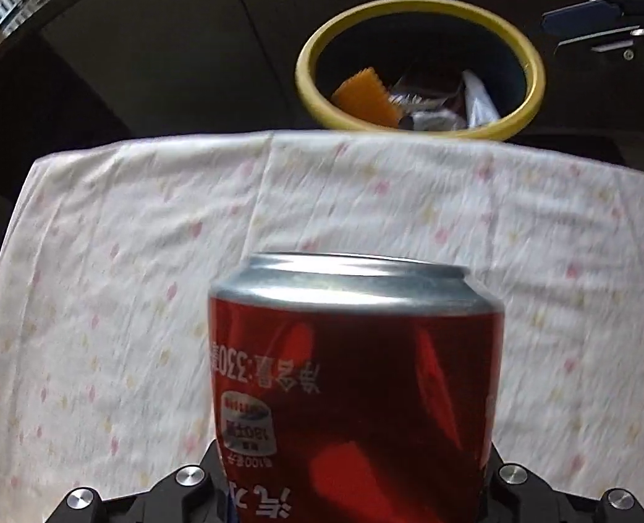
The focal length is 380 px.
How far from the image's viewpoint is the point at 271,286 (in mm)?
65

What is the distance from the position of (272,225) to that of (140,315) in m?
0.101

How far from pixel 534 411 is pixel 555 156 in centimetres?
15.5

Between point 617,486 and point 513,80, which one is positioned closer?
point 617,486

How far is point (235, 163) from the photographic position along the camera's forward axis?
0.245 meters

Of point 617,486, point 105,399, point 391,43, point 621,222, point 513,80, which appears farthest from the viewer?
point 391,43

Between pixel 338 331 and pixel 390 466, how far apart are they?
2.7 cm

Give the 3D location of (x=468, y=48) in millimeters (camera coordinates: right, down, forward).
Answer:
(167, -262, 381)

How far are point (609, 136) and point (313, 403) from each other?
128.2 cm

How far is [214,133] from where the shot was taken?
921mm

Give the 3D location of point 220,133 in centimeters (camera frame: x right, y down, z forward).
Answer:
(-26.2, -33.4, 92.1)

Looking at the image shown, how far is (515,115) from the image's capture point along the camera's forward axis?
268mm

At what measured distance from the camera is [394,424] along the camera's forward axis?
0.060 meters

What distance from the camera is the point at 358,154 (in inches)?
8.91

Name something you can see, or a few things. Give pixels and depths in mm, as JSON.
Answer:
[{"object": "flowered tablecloth", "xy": [133, 275], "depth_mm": 232}, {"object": "bin", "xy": [312, 89], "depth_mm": 336}, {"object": "dented red soda can", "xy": [355, 417], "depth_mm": 60}]

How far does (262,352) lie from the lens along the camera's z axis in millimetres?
62

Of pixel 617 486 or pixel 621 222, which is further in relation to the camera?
pixel 621 222

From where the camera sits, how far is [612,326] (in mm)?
158
